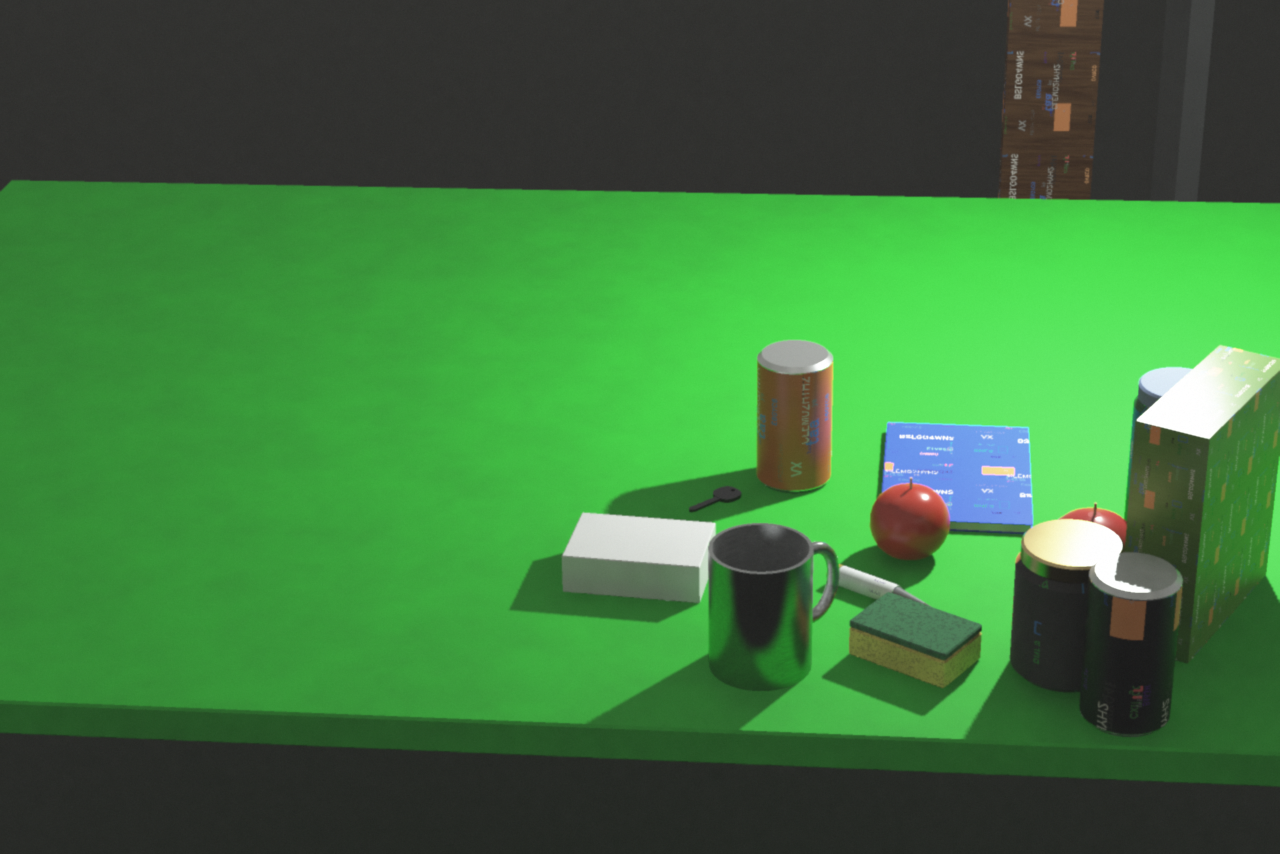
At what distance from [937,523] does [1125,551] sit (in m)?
0.18

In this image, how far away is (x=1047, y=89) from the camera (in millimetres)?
3481

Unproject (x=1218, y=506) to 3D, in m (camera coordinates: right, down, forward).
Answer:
(0.437, 0.060, 1.783)

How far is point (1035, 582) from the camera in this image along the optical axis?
5.736ft

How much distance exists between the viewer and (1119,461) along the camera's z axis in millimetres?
2123

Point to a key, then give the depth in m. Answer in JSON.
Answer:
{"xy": [718, 496], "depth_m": 2.068}

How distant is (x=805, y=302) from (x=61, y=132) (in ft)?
10.70

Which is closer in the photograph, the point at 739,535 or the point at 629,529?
the point at 739,535

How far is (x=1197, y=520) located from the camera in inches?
69.27

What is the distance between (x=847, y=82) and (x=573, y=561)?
12.425 ft

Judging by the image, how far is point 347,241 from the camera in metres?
2.65

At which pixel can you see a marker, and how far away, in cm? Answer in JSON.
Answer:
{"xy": [870, 584], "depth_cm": 190.3}

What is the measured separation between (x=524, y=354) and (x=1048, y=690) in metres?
0.77

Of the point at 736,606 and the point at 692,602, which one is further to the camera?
the point at 692,602

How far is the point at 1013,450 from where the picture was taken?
6.971ft

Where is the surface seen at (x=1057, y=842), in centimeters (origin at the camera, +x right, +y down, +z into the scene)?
(50.4, 50.2, 285.0)

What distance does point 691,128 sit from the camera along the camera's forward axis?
17.285 feet

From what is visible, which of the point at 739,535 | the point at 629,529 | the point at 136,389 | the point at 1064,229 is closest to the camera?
the point at 739,535

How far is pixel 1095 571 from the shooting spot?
169.8cm
